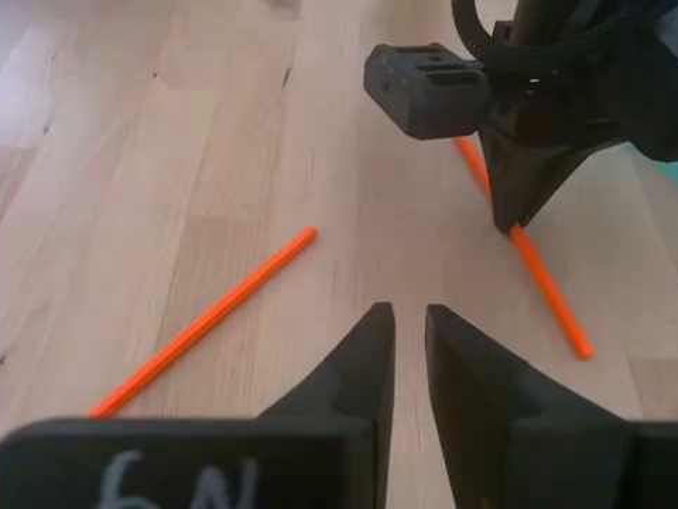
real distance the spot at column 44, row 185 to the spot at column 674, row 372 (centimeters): 36
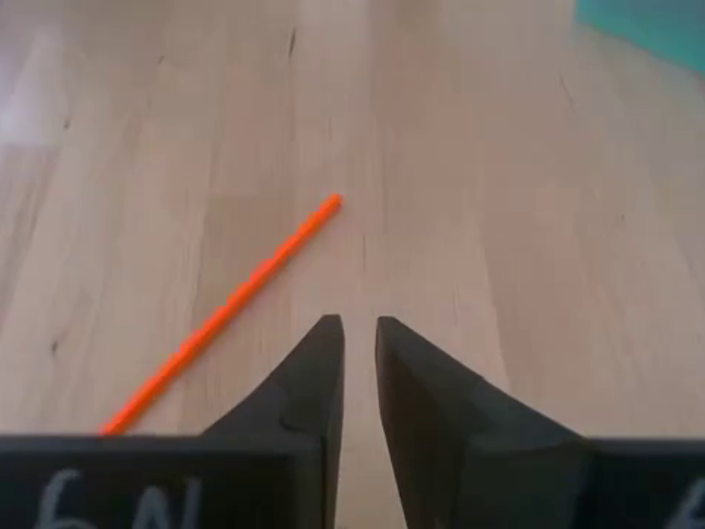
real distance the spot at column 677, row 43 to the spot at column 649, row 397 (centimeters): 22
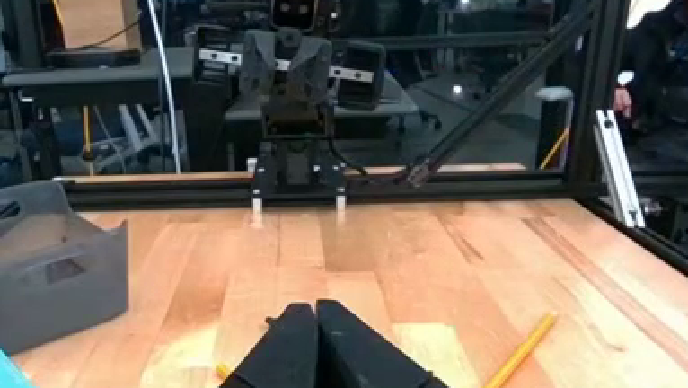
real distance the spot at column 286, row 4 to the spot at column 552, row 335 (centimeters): 39
